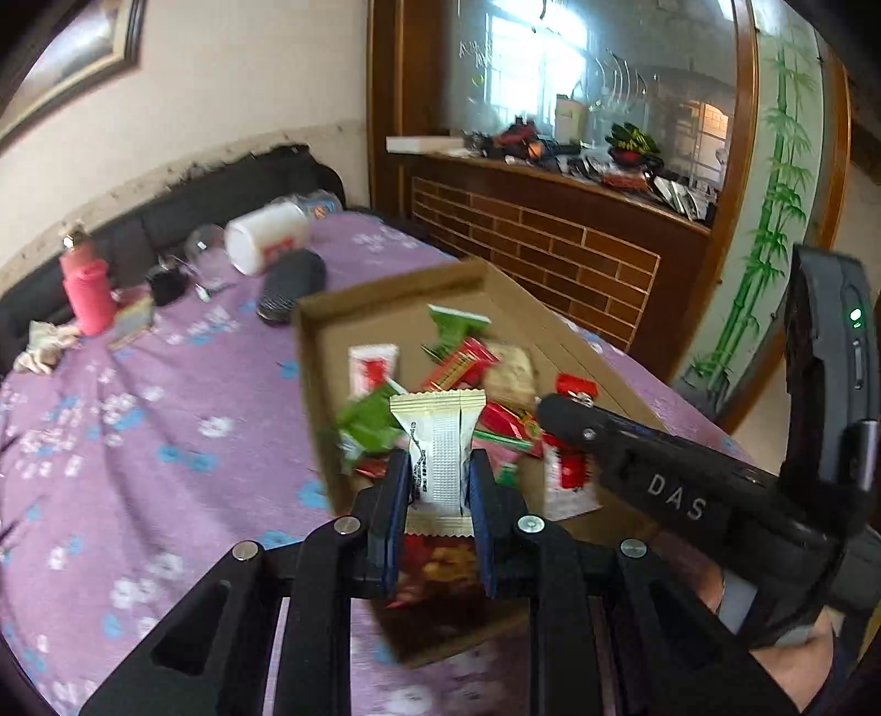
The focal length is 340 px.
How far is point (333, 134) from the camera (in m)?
1.373
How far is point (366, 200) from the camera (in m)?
1.678
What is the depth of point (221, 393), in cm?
25.6
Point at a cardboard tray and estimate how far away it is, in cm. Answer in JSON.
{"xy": [551, 325], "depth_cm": 28.7}
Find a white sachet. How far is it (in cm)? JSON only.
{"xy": [440, 440], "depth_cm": 11.2}
